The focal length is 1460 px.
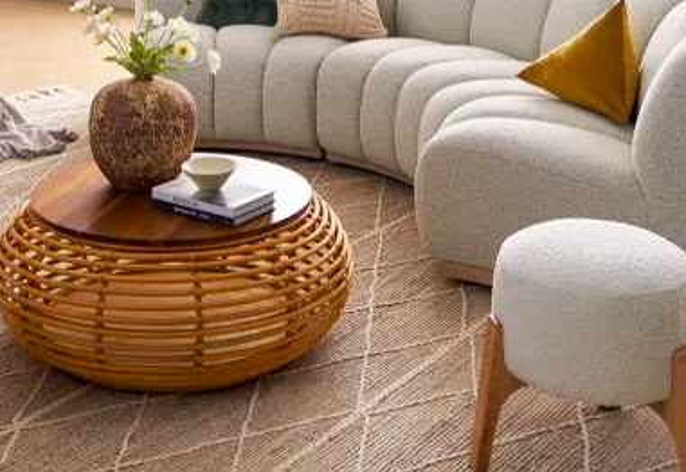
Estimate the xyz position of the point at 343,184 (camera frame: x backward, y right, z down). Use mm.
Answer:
(-5226, 0, -184)

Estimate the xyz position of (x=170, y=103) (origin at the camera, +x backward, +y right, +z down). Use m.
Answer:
(-3.78, -0.45, -0.35)

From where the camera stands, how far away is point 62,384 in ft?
11.5

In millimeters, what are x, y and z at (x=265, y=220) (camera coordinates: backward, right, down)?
(-3568, -190, -37)

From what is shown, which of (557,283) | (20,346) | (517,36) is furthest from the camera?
(517,36)

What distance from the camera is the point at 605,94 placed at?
427 centimetres

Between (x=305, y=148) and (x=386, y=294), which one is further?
(x=305, y=148)

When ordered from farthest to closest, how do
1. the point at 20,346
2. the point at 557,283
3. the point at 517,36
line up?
1. the point at 517,36
2. the point at 20,346
3. the point at 557,283

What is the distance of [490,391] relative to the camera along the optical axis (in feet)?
10.2

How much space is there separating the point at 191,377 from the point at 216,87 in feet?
7.43

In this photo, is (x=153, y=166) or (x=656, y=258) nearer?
(x=656, y=258)

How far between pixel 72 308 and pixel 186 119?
2.13 ft

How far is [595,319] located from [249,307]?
869 millimetres

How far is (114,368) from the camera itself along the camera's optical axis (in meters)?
3.39

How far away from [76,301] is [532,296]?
107cm

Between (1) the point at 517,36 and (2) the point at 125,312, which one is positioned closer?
(2) the point at 125,312

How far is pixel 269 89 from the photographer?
541 cm

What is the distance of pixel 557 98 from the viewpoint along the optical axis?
14.8 ft

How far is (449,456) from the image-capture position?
3213mm

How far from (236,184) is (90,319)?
59 centimetres

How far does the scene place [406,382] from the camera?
3.59 metres

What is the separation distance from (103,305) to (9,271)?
0.36 m

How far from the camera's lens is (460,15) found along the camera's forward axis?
17.8 feet
